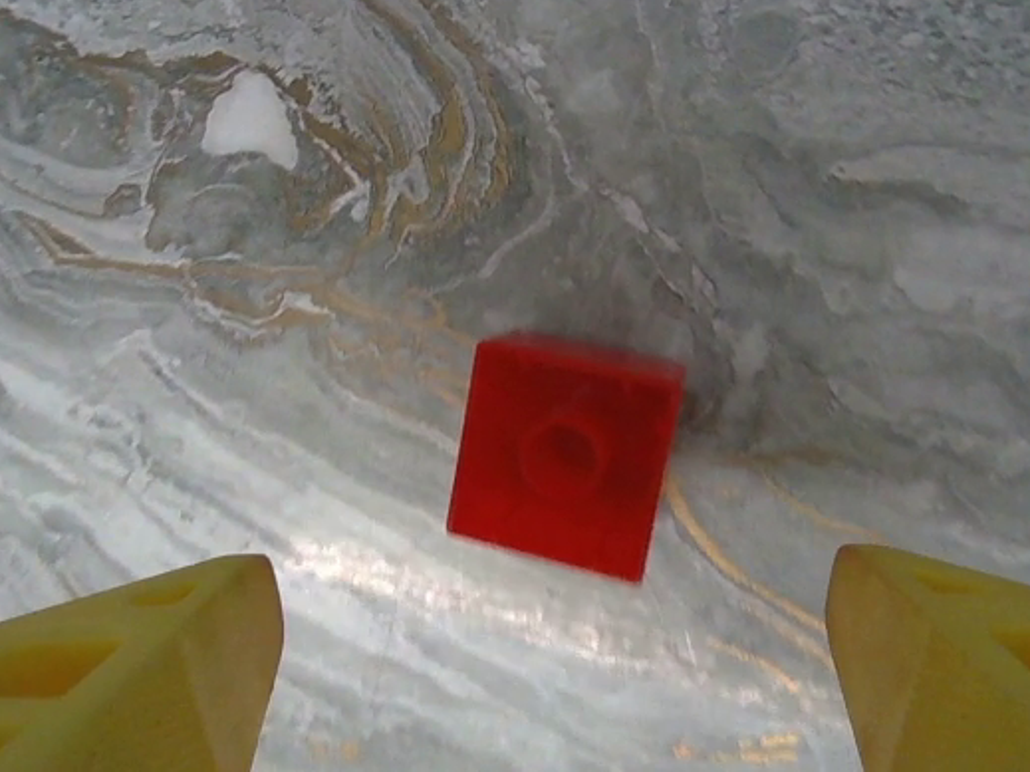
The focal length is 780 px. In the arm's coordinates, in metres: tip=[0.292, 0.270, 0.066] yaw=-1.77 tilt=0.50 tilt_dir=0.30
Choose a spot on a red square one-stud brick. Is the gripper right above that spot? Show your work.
Red square one-stud brick: at (568, 455)
Where the gripper would land: (595, 528)
Offset right in the picture ≈ -0.004 m
Offset up in the picture ≈ 0.011 m
Picture right, in the arm's axes = (cos(yaw), sin(yaw)) = (cos(-1.77), sin(-1.77)) = (-0.198, -0.980)
Picture up, in the arm's axes = (-sin(yaw), cos(yaw)) = (0.980, -0.198)
Move = offset right × picture right + offset up × picture up = -0.004 × (-0.198, -0.980) + 0.011 × (0.980, -0.198) = (0.012, 0.002) m
New position = tip + move = (0.292, 0.270) + (0.012, 0.002) = (0.304, 0.272) m
Length of the move = √(0.012² + 0.002²) = 0.012 m
Lined up (within 0.02 m)? 0.012 < 0.02, so yes
